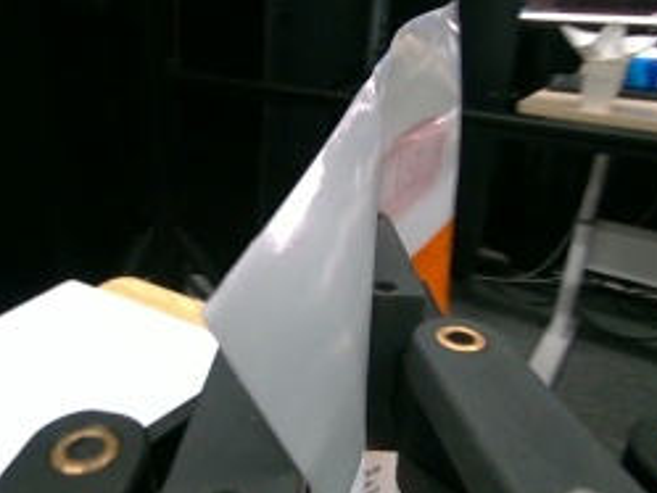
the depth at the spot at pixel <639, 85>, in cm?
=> 122 cm
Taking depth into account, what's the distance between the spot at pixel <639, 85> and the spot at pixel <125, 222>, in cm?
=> 128 cm
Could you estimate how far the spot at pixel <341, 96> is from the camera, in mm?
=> 1179 mm
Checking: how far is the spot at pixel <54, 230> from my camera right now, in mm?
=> 1365 mm
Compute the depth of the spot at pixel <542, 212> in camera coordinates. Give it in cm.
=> 191 cm
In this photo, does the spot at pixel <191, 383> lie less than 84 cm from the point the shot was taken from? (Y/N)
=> Y
